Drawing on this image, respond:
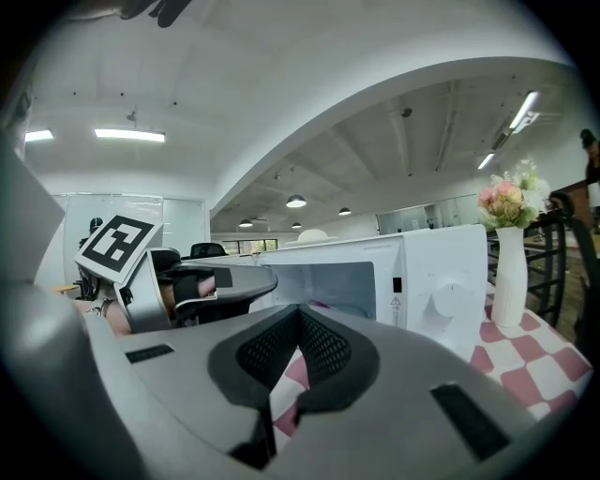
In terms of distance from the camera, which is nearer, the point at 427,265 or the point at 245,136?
the point at 427,265

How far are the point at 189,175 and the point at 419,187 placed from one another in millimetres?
6553

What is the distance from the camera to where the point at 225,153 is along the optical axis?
8.077 ft

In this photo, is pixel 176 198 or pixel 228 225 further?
pixel 228 225

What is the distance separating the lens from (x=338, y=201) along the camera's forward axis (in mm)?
5420

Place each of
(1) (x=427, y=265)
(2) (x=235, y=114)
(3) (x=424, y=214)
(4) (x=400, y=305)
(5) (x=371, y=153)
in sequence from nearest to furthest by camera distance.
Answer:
(1) (x=427, y=265) < (4) (x=400, y=305) < (2) (x=235, y=114) < (5) (x=371, y=153) < (3) (x=424, y=214)

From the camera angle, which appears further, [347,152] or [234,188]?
[347,152]

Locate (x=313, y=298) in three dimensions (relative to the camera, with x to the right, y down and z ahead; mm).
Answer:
(43, 232, 522)

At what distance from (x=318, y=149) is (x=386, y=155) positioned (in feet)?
6.34

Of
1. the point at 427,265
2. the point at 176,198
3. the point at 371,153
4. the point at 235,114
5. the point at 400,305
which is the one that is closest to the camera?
the point at 427,265

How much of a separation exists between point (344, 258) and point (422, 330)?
0.15 m

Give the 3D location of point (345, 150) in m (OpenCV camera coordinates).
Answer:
(1.084, -2.217, 3.150)

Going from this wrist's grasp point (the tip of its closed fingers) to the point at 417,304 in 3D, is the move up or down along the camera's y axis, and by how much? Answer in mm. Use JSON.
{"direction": "down", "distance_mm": 23}

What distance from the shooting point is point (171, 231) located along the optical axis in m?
2.31

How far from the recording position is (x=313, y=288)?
538 mm

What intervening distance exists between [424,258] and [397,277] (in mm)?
52

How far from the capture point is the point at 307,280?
52.9 centimetres

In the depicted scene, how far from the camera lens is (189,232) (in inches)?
101.68

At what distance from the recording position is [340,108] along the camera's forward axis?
93.4 centimetres

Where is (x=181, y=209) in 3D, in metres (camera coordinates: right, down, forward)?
(-2.599, -0.625, 2.474)

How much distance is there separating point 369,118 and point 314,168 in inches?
75.98

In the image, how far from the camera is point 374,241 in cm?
18.9

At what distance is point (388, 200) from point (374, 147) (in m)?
2.10

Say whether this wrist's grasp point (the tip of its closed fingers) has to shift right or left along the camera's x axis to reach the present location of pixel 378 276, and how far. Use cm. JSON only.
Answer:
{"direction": "right", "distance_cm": 11.6}

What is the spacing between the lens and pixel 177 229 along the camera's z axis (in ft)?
7.89

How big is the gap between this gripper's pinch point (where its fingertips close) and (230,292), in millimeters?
55

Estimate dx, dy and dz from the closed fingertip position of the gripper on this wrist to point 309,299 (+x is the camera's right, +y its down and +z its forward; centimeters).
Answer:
(3.6, 17.9, 40.7)
